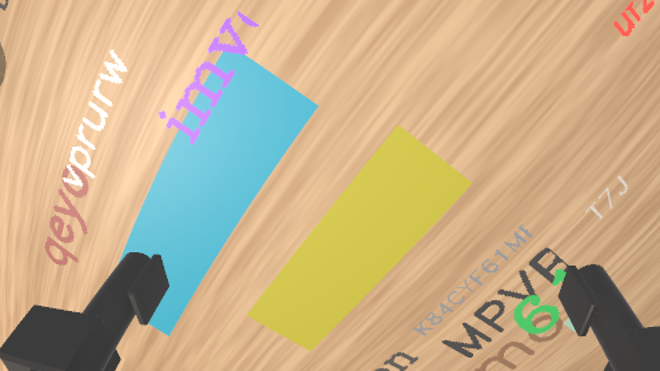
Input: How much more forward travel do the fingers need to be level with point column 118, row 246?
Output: Estimated 2.4 in.
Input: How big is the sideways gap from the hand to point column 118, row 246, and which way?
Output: Approximately 4.6 in left.
